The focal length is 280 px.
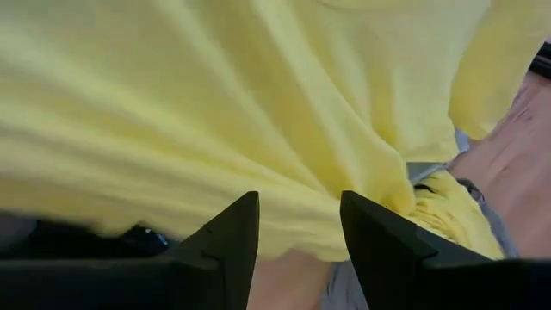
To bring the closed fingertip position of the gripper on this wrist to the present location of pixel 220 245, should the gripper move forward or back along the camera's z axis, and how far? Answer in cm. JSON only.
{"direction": "back", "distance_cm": 4.6}

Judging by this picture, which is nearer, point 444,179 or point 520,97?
point 444,179

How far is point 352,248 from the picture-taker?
0.307 feet

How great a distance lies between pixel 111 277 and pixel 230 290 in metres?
0.035

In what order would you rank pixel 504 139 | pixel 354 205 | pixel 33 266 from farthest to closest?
pixel 504 139
pixel 354 205
pixel 33 266

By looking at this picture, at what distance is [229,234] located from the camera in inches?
2.72

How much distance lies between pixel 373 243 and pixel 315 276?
420mm

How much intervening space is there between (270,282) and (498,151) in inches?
19.09

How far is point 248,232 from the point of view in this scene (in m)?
0.080

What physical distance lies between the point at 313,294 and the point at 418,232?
1.399ft

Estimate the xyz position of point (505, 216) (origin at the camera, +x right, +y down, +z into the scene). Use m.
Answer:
(0.382, 0.099, 0.462)

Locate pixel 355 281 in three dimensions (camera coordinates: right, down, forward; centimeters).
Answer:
(12.5, 19.7, 44.1)

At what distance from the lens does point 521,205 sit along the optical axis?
0.467 meters

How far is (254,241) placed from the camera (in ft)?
0.296

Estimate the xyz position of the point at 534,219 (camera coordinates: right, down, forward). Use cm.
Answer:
(42.2, 10.1, 45.4)

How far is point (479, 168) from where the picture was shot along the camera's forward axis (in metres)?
0.510

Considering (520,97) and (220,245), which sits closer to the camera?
(220,245)

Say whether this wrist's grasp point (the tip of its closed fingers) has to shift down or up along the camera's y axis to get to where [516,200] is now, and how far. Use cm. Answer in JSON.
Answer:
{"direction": "down", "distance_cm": 5.4}

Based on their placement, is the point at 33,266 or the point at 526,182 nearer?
the point at 33,266

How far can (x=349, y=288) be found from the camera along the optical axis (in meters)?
0.437

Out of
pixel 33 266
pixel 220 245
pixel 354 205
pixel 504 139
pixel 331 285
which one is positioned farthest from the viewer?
pixel 504 139

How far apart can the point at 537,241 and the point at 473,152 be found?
0.564ft

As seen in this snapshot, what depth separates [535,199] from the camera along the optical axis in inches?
18.46

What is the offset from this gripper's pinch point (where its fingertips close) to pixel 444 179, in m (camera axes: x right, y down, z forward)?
(0.276, 0.019, 0.365)

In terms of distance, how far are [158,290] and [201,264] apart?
18 millimetres

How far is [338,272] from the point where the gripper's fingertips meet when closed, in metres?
0.392

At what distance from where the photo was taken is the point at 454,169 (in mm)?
517
